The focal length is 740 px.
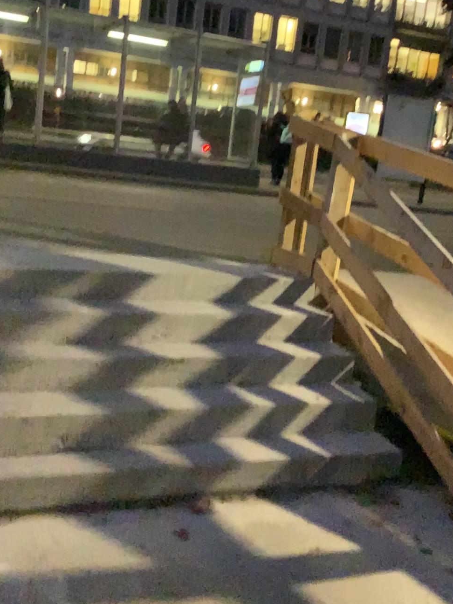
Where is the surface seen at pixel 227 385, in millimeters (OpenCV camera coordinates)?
(7, 442, 4017)

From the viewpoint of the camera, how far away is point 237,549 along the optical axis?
3.17m

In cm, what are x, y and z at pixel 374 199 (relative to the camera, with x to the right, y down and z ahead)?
(85, -58, 418)

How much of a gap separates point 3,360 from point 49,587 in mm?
1272

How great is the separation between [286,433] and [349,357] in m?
0.86

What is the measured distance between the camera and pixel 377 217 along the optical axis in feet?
13.5

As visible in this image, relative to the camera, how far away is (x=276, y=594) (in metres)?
2.90

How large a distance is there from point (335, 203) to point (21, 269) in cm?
195

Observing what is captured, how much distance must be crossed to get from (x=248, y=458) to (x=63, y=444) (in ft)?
2.87

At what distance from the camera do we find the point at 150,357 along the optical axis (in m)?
4.03

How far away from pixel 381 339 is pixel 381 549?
4.37 feet

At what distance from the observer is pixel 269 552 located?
3177mm

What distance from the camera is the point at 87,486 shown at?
330 cm

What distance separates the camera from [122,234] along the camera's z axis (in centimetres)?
483

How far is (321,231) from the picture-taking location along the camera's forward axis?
4712mm

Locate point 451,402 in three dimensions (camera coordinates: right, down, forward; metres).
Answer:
(1.12, 0.50, 3.69)

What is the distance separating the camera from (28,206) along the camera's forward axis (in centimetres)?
475
